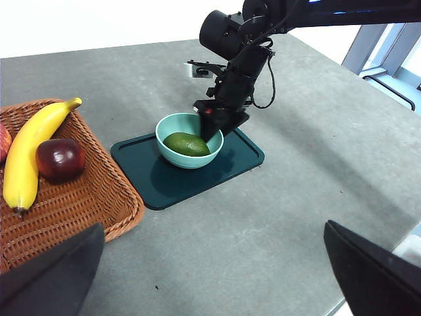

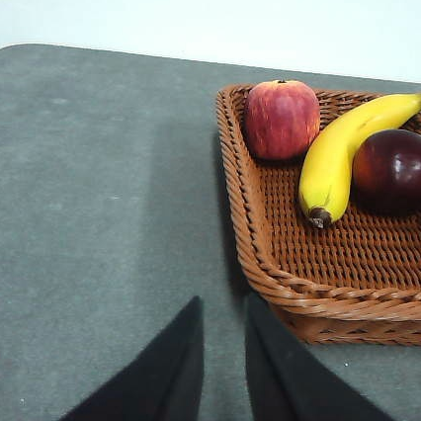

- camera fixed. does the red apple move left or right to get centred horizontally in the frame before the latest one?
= right
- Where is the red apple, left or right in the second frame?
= right
